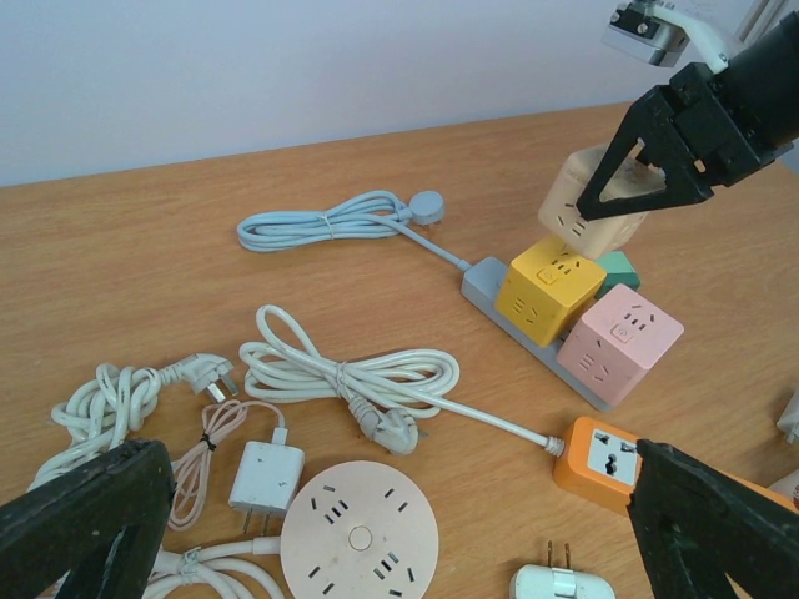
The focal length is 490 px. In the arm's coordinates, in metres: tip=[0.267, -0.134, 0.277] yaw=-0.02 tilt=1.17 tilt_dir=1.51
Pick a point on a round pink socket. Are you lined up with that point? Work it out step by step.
Round pink socket: pixel (358, 537)
Going straight down, the gripper lands: below the picture
Error right in the picture ≈ -0.003 m
Error up in the picture ≈ 0.048 m
Picture right, in the arm's axes = (cos(yaw), sin(yaw)) = (cos(-0.02), sin(-0.02)) = (1.000, -0.020)
Picture up, in the arm's axes = (-sin(yaw), cos(yaw)) = (0.020, 1.000)
Move = error right × picture right + error up × picture up = -0.003 × (1.000, -0.020) + 0.048 × (0.020, 1.000) = (-0.002, 0.048) m
Target = tip + move = (0.267, -0.134) + (-0.002, 0.048) = (0.265, -0.086) m
Length of the move = √((-0.002)² + 0.048²) = 0.048 m
Lined up (within 0.02 m)? 0.048 ≥ 0.02, so no
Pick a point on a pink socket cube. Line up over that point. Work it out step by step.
Pink socket cube: pixel (622, 333)
Going straight down, the gripper lands: below the picture
Error right in the picture ≈ 0.178 m
Error up in the picture ≈ 0.175 m
Picture right, in the arm's axes = (cos(yaw), sin(yaw)) = (cos(-0.02), sin(-0.02)) = (1.000, -0.020)
Picture up, in the arm's axes = (-sin(yaw), cos(yaw)) = (0.020, 1.000)
Move = error right × picture right + error up × picture up = 0.178 × (1.000, -0.020) + 0.175 × (0.020, 1.000) = (0.181, 0.171) m
Target = tip + move = (0.267, -0.134) + (0.181, 0.171) = (0.448, 0.037) m
Length of the move = √(0.181² + 0.171²) = 0.249 m
Lined up already (within 0.02 m)? 0.249 ≥ 0.02, so no
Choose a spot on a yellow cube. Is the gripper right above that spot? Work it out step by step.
Yellow cube: pixel (551, 283)
Going straight down, the gripper lands: below the picture
Error right in the picture ≈ 0.134 m
Error up in the picture ≈ 0.220 m
Picture right, in the arm's axes = (cos(yaw), sin(yaw)) = (cos(-0.02), sin(-0.02)) = (1.000, -0.020)
Picture up, in the arm's axes = (-sin(yaw), cos(yaw)) = (0.020, 1.000)
Move = error right × picture right + error up × picture up = 0.134 × (1.000, -0.020) + 0.220 × (0.020, 1.000) = (0.138, 0.217) m
Target = tip + move = (0.267, -0.134) + (0.138, 0.217) = (0.405, 0.083) m
Length of the move = √(0.138² + 0.217²) = 0.257 m
Lined up (within 0.02 m)? 0.257 ≥ 0.02, so no
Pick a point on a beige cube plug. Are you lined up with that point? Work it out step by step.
Beige cube plug: pixel (592, 237)
Going straight down, the gripper lands: below the picture
Error right in the picture ≈ 0.144 m
Error up in the picture ≈ 0.215 m
Picture right, in the arm's axes = (cos(yaw), sin(yaw)) = (cos(-0.02), sin(-0.02)) = (1.000, -0.020)
Picture up, in the arm's axes = (-sin(yaw), cos(yaw)) = (0.020, 1.000)
Move = error right × picture right + error up × picture up = 0.144 × (1.000, -0.020) + 0.215 × (0.020, 1.000) = (0.148, 0.212) m
Target = tip + move = (0.267, -0.134) + (0.148, 0.212) = (0.415, 0.078) m
Length of the move = √(0.148² + 0.212²) = 0.259 m
Lined up (within 0.02 m)? 0.259 ≥ 0.02, so no
